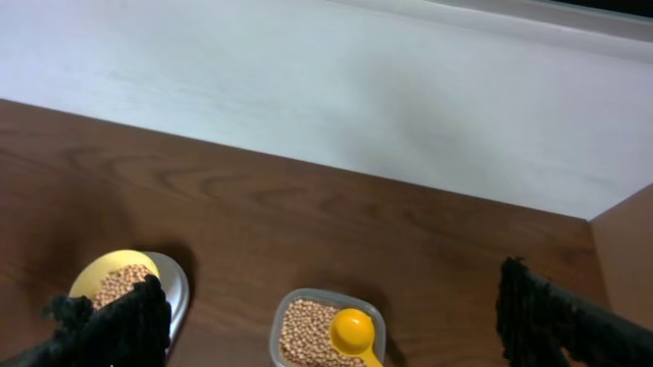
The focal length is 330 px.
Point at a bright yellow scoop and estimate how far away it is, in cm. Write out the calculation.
Location: (352, 325)
Edge pixels: (332, 343), (374, 335)
Size in pixels = √((374 − 332)² + (343 − 335)²) = 43 px
Physical size ≈ 6.3 cm
Depth = focal length × physical size / size in pixels = 330 × 6.3 / 43 = 48.3 cm
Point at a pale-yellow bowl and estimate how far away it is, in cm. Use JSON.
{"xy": [123, 258], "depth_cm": 50.2}
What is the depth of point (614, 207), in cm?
64.8
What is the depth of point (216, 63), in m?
0.531
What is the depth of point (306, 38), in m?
0.469
